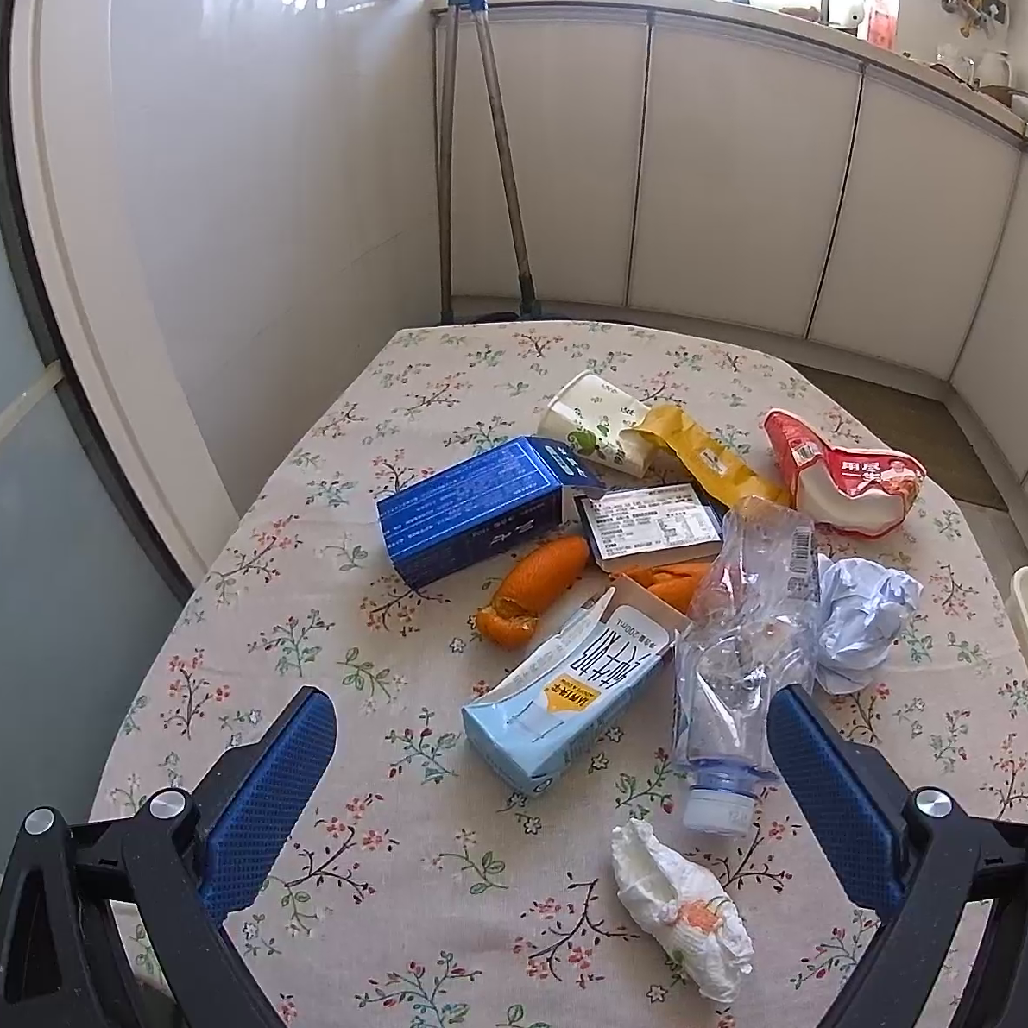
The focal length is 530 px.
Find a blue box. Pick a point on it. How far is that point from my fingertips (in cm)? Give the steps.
Where the fingertips would meet: pixel (552, 685), depth ≈ 13.1 cm
Blue box: pixel (469, 509), depth ≈ 31.2 cm
Forward = object depth − fingertip depth = 31.2 − 13.1 = 18.1 cm
Right of the fingertips ≈ -5.0 cm
Down from the fingertips ≈ -5.6 cm
Straight-line distance = √(forward² + right² + down²) = √(18.1² + (-5.0)² + (-5.6)²) = 19.6 cm
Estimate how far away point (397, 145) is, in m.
0.676
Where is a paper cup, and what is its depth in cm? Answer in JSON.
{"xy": [598, 423], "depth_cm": 39.6}
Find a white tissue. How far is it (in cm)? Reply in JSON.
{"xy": [680, 911], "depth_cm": 18.2}
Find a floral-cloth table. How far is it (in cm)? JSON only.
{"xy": [400, 932], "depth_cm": 19.2}
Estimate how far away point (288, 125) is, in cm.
42.9
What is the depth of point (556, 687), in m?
0.260
